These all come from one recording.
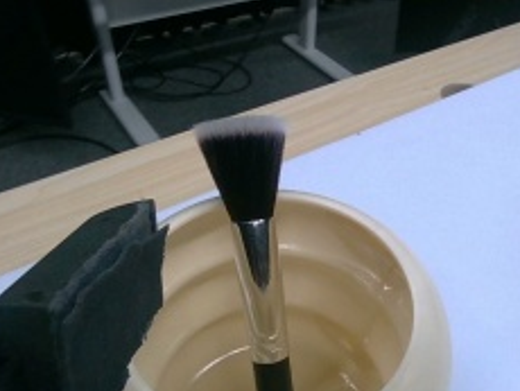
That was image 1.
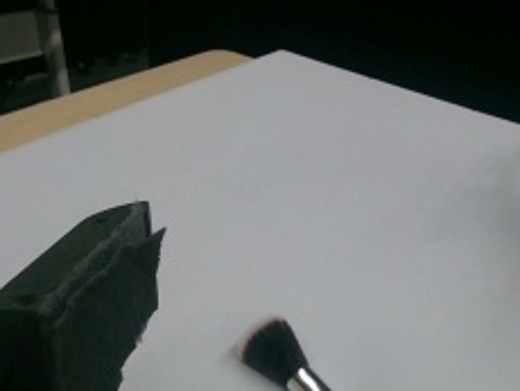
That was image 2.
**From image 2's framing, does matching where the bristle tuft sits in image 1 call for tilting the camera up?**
No.

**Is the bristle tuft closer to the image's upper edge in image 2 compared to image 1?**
No.

